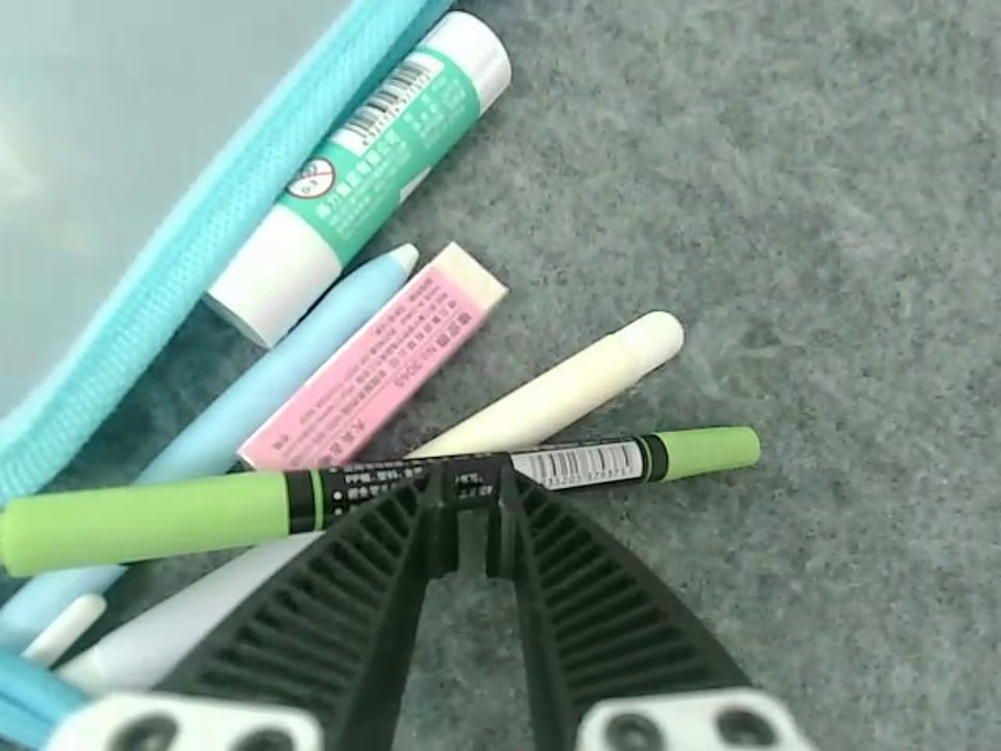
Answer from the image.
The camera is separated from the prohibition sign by 5.6 in.
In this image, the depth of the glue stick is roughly 5.7 in.
